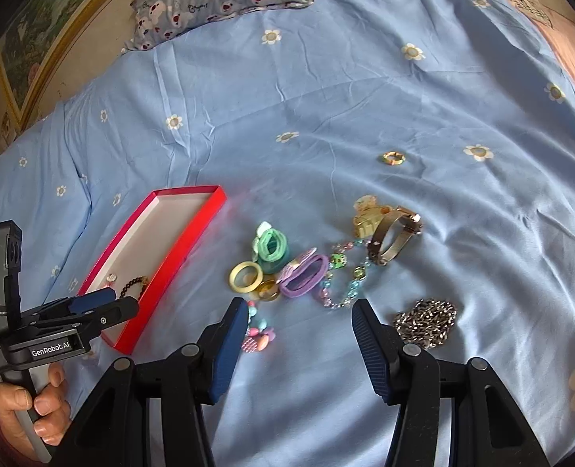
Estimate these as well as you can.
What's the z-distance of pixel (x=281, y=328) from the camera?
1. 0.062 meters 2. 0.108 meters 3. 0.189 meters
3

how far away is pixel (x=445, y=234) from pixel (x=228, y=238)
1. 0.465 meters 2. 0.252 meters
2

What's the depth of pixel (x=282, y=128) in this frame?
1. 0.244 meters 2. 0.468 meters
2

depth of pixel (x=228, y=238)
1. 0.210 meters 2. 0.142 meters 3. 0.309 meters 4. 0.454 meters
3

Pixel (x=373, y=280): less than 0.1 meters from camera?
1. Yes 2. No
2

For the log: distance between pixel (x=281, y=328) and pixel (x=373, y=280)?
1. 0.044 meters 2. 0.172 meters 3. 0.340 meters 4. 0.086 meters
4

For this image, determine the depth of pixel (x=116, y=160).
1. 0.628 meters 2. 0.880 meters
1

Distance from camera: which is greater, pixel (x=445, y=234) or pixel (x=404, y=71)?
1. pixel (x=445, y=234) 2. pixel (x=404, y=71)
2

